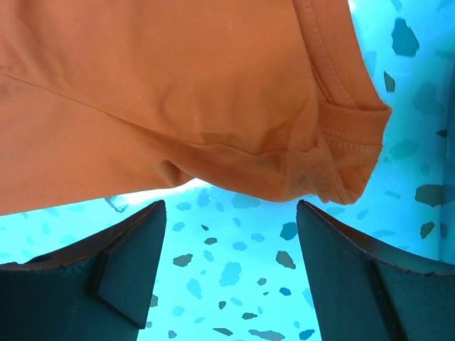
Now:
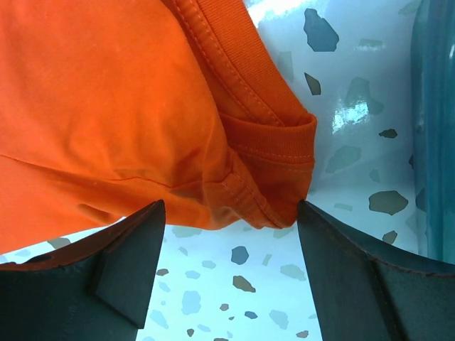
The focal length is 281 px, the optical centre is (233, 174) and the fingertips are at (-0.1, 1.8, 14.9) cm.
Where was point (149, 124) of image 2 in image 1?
[246, 95]
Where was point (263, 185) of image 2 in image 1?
[336, 162]
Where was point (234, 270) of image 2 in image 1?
[280, 245]
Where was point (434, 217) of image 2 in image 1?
out of view
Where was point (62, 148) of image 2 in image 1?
[155, 108]
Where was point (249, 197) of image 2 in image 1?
[326, 170]
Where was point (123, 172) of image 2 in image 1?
[209, 136]
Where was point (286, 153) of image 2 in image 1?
[361, 134]
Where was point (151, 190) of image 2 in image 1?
[229, 156]
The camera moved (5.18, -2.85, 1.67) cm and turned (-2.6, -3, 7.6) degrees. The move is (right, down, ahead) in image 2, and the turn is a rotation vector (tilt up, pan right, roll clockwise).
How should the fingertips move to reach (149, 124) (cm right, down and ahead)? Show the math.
Same point in image 1: (246, 95)
Lens distortion: small
Without the rotation = (246, 95) rotated by (2.6, 3, -7.6) degrees = (249, 79)
Disparity in x = 249 − 149 = 100 px
Pixels from centre = 249 − 233 = 16 px
Depth = (focal length × move right − pixels from centre × move ahead) / disparity = (281 × 5.18 − 16 × 1.67) / 100 = (1455.58 − 26.72) / 100 = 1428.86 / 100 = 14.3 cm
Right of the camera = (x − centre x) × depth / focal length = (149 − 233) × 14.3 / 281 = -4.3 cm
Down from the camera = (y − centre y) × depth / focal length = (124 − 174) × 14.3 / 281 = -2.5 cm
From the fingertips = (right, down, depth) − fingertips = (-4.3, -2.5, 14.3) − (-0.1, 1.8, 14.9) = (-4.2, -4.3, -0.6) cm
Between the fingers? no
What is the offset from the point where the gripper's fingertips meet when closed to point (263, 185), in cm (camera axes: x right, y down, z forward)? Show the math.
Same point in image 1: (336, 162)
Lens distortion: small
Without the rotation = (336, 162) rotated by (2.6, 3, -7.6) degrees = (350, 134)
Disparity in x = 350 − 263 = 87 px
Pixels from centre = 350 − 233 = 117 px
Depth = (focal length × move right − pixels from centre × move ahead) / disparity = (281 × 5.18 − 117 × 1.67) / 87 = (1455.58 − 195.39) / 87 = 1260.19 / 87 = 14.5 cm
Right of the camera = (x − centre x) × depth / focal length = (263 − 233) × 14.5 / 281 = 1.5 cm
Down from the camera = (y − centre y) × depth / focal length = (185 − 174) × 14.5 / 281 = 0.6 cm
From the fingertips = (right, down, depth) − fingertips = (1.5, 0.6, 14.5) − (-0.1, 1.8, 14.9) = (1.6, -1.2, -0.4) cm
Between the fingers? maybe
